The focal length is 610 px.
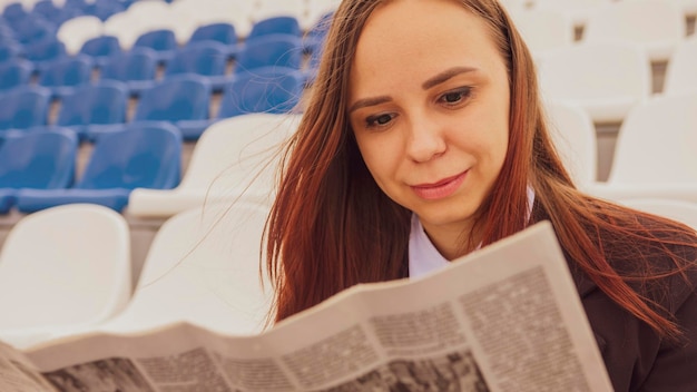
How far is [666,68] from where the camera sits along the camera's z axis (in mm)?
1567

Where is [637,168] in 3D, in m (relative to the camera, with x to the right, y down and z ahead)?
(0.49, -0.05, 1.03)

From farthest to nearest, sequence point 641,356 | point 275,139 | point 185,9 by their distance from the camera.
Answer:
point 185,9 → point 275,139 → point 641,356

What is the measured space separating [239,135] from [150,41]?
6.40 feet

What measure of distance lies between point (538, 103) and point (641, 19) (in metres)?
1.54

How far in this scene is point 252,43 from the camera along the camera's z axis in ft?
7.97

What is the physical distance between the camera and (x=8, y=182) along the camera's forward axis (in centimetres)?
179

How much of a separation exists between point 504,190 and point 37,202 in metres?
1.35

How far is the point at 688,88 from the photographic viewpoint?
1.31m

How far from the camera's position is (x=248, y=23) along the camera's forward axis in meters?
3.30

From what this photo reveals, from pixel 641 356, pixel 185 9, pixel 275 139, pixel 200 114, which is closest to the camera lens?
pixel 641 356

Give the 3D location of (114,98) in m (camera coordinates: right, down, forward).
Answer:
(-0.83, -0.34, 2.17)

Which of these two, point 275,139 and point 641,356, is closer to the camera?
point 641,356

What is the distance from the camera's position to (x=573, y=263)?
17.1 inches

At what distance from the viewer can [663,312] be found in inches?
16.2

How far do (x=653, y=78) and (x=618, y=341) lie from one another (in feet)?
4.50

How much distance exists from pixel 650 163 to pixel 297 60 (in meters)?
1.27

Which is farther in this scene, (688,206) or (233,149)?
(233,149)

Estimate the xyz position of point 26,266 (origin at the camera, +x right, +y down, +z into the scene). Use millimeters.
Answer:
(-561, 123, 1070)

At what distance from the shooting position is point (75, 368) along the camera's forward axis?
1.14ft

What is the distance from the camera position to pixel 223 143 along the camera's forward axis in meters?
1.35

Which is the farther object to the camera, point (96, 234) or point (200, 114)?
point (200, 114)

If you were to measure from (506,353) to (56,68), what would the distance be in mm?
2918
